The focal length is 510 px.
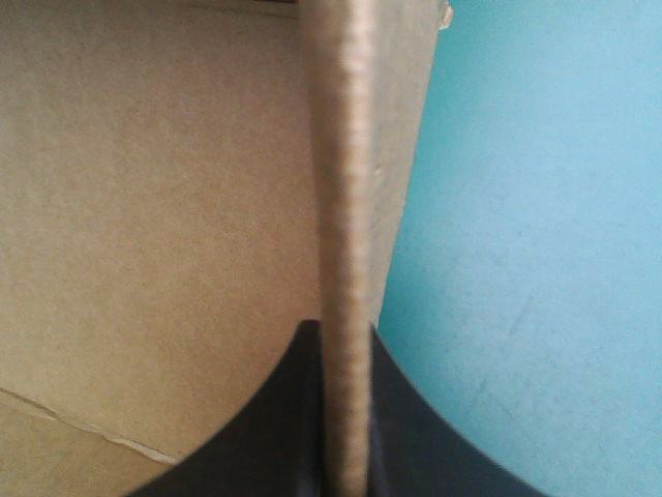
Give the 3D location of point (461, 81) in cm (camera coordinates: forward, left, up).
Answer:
(34.4, -8.8, 9.6)

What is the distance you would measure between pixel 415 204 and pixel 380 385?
0.242 m

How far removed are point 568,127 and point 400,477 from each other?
30.4cm

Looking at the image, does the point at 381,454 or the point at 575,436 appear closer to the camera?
the point at 381,454

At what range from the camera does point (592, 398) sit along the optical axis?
0.886 ft

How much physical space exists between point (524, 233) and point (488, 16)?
0.158 metres

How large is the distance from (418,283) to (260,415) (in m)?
0.237

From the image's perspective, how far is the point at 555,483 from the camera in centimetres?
26.2

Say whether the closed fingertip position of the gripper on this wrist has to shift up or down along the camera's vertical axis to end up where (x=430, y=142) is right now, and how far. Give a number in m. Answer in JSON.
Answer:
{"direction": "up", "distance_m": 0.086}

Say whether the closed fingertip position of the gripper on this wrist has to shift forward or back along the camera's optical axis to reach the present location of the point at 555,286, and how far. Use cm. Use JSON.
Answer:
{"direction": "forward", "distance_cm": 16.9}

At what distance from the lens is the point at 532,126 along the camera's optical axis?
323 millimetres

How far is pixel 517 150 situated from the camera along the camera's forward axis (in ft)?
1.051

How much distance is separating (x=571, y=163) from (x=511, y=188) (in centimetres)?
3.8

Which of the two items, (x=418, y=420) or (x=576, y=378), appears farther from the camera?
(x=576, y=378)

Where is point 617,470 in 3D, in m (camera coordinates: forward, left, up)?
(0.258, -0.144, -0.123)

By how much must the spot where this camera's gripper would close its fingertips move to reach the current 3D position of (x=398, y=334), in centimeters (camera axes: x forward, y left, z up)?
(17.8, -3.9, -3.3)

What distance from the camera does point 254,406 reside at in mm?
82

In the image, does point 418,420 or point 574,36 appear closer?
point 418,420

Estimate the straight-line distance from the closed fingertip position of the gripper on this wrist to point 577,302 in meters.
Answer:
0.213

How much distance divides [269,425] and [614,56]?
1.122 ft

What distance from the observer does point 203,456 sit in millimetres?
68

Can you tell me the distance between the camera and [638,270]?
284 millimetres

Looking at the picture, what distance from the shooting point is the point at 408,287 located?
1.011ft

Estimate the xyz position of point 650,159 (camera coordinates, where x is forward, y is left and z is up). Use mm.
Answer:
(301, -187, 38)

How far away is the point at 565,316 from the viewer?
0.285 metres
